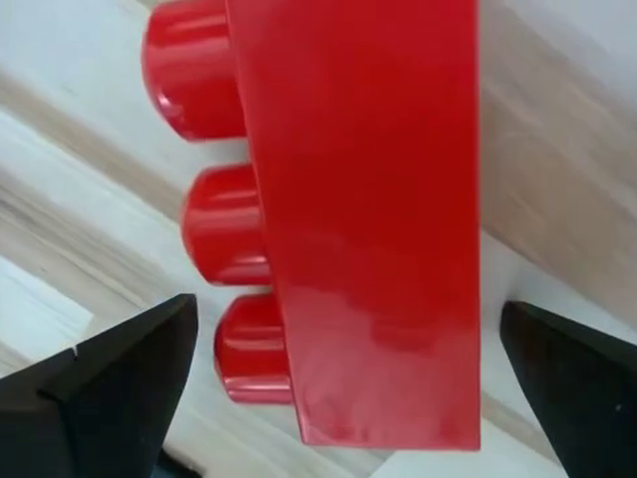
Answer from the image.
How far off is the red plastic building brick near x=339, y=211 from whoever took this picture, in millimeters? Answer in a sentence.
Relative to the camera, the red plastic building brick near x=339, y=211 sits at a depth of 74 millimeters.

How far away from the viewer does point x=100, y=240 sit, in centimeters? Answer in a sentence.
The camera sees point x=100, y=240 at a depth of 11.6 centimeters.

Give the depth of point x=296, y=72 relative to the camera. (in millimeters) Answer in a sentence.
The depth of point x=296, y=72 is 68 millimeters.

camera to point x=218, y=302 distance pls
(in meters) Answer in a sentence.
Point x=218, y=302 appears at a camera distance of 0.119 meters.

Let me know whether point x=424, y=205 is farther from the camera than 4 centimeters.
yes

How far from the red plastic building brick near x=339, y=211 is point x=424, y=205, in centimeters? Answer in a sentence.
Going straight from point x=424, y=205 to the red plastic building brick near x=339, y=211 covers 1.4 centimeters.

